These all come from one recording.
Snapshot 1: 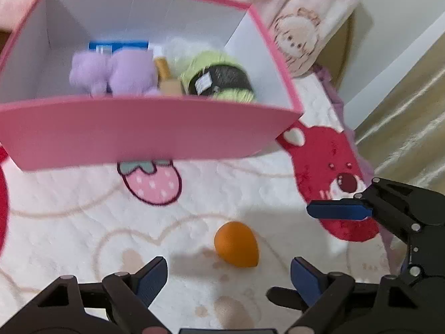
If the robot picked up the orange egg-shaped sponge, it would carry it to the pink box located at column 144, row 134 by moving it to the left in the frame.
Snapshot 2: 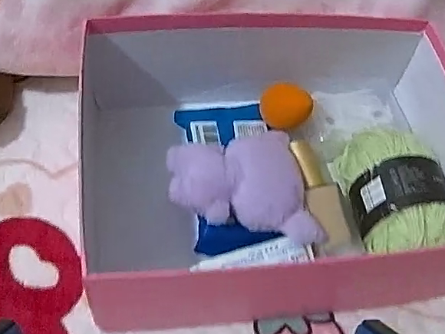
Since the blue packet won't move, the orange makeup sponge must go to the left in the image to meet it.
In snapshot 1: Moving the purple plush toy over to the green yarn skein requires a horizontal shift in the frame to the right.
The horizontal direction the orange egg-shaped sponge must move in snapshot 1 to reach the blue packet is left.
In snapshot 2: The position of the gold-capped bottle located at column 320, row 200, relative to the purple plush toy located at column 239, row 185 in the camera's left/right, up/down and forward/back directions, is 6.5 cm right, 1.1 cm down and 1.9 cm forward.
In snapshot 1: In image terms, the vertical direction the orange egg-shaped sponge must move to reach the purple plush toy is up.
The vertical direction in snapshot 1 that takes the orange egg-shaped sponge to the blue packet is up.
